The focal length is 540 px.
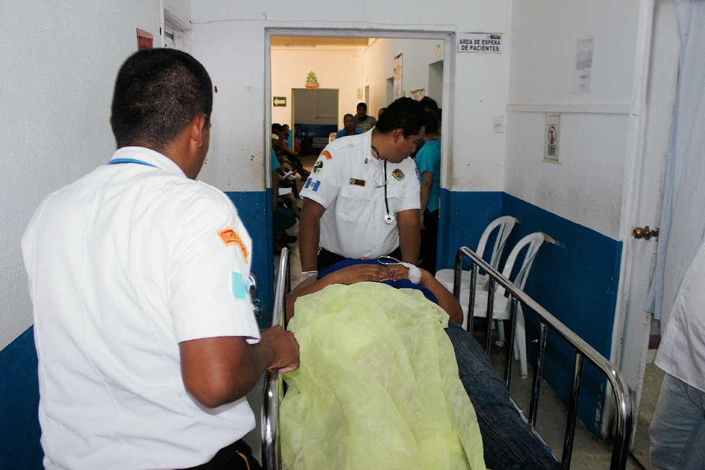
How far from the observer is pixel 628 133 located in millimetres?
2305

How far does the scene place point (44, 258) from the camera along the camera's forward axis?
3.05 ft

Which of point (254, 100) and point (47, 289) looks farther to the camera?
point (254, 100)

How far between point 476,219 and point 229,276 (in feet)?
10.3

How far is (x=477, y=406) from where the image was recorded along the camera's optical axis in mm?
1624

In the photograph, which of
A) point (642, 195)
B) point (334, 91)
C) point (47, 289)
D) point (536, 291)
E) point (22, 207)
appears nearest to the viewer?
point (47, 289)

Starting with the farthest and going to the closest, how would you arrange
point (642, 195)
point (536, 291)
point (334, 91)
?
point (334, 91)
point (536, 291)
point (642, 195)

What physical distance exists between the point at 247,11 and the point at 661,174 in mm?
2626

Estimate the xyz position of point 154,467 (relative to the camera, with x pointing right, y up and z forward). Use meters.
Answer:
(-0.35, -0.41, 0.96)

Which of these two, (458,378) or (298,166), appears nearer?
(458,378)

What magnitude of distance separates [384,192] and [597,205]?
3.30 feet

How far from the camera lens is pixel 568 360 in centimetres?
284

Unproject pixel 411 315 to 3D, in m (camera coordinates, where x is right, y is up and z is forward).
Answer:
(0.20, -0.27, 1.81)

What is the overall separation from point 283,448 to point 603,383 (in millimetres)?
1680

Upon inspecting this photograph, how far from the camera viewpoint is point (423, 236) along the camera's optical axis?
14.7 feet

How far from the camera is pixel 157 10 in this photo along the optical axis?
276 cm

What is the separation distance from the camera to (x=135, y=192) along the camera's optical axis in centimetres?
91

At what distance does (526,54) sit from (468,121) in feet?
1.87

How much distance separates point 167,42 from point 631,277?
2.85m

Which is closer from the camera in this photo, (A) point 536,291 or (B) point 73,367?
(B) point 73,367

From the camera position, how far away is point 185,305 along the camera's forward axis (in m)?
0.86

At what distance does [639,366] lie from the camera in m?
2.42

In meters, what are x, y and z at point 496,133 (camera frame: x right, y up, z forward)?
(0.99, 0.70, 3.76)
